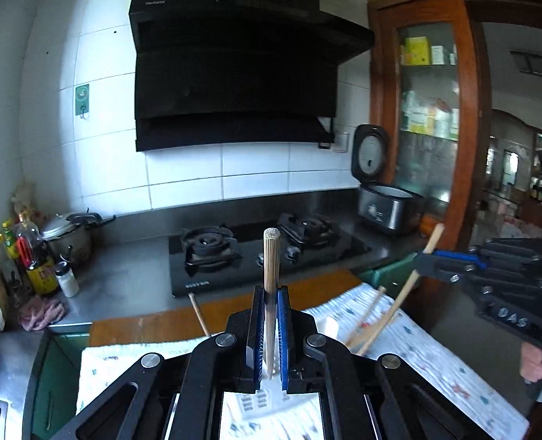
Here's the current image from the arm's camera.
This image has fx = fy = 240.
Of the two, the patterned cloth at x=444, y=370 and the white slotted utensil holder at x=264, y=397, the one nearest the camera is the white slotted utensil holder.
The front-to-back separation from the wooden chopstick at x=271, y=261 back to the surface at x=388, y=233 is 0.893 m.
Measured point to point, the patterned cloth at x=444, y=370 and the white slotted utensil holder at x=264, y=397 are 0.394 m apart.
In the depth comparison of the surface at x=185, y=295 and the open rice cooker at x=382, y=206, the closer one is the surface at x=185, y=295.
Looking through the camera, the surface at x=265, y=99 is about 0.908 m away.
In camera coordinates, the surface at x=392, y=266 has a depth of 0.857 m.
